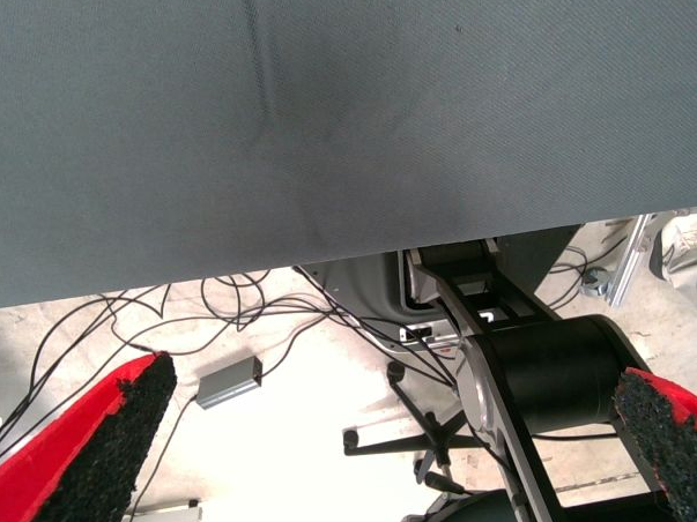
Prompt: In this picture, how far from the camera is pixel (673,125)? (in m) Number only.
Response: 0.183

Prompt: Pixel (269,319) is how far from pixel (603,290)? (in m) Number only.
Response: 1.000

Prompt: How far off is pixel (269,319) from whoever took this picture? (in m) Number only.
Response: 1.337

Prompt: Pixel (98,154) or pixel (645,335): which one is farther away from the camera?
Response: pixel (645,335)

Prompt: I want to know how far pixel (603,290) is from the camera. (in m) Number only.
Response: 1.321

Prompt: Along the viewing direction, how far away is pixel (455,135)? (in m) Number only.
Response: 0.175

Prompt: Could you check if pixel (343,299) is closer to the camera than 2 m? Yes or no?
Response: Yes.

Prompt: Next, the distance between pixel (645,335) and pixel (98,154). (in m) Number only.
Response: 1.828

